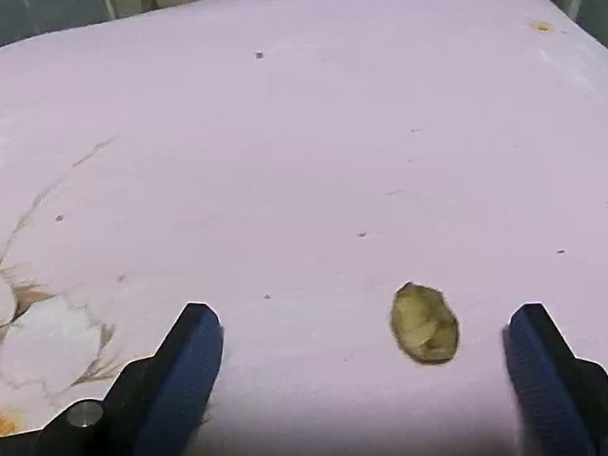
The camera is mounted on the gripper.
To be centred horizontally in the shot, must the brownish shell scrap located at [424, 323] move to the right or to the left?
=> left
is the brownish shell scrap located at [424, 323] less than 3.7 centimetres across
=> yes
